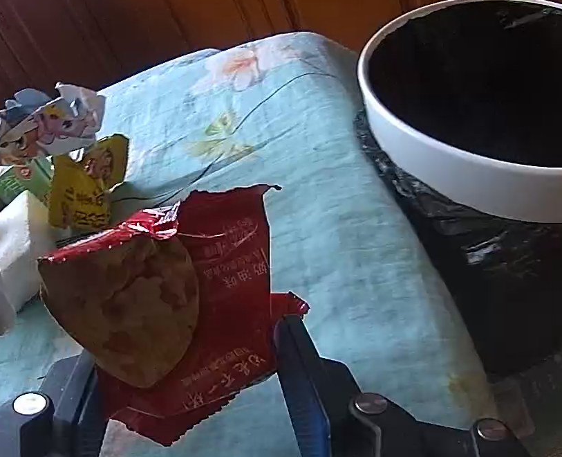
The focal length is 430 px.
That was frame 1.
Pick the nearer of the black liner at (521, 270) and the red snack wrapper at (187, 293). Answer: the red snack wrapper
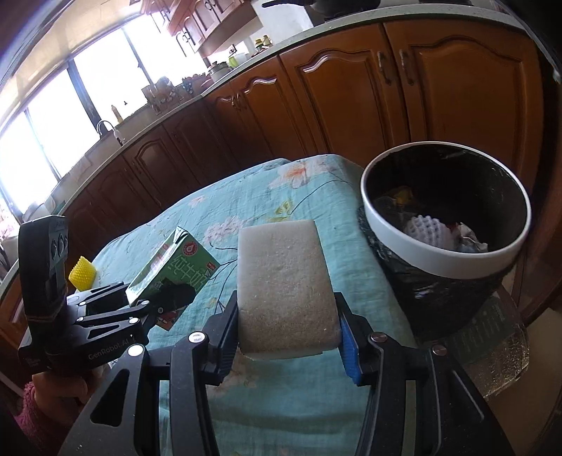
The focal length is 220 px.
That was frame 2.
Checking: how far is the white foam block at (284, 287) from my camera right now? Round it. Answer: 4 in
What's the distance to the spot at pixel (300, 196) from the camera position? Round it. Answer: 11 in
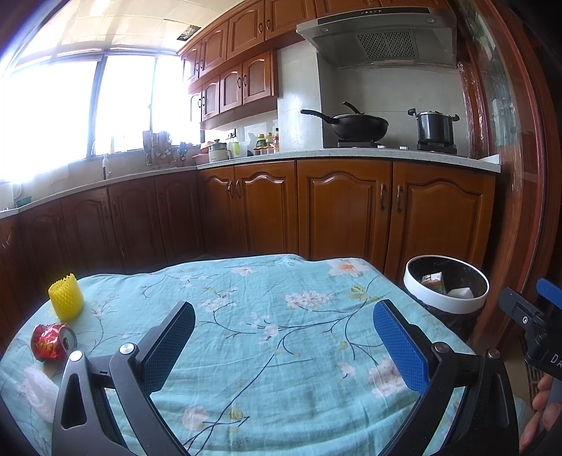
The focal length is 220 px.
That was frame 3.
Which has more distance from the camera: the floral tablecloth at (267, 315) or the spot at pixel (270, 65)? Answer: the spot at pixel (270, 65)
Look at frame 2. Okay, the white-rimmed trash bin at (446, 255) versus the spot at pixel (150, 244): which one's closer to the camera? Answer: the white-rimmed trash bin at (446, 255)
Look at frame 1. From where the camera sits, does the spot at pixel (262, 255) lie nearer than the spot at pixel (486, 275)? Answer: yes
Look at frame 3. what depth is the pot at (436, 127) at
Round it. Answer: 28 in
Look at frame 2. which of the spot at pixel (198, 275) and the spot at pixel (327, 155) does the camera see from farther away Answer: the spot at pixel (327, 155)
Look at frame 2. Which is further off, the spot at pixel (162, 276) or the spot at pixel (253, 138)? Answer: the spot at pixel (253, 138)
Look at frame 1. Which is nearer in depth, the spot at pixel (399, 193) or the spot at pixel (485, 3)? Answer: the spot at pixel (399, 193)
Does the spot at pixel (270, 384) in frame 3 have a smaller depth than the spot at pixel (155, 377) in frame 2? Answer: no
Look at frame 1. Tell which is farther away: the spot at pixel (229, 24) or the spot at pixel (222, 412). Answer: the spot at pixel (229, 24)
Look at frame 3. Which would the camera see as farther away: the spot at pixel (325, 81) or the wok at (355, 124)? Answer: the spot at pixel (325, 81)
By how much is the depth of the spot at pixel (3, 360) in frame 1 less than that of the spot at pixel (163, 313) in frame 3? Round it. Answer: 5 in
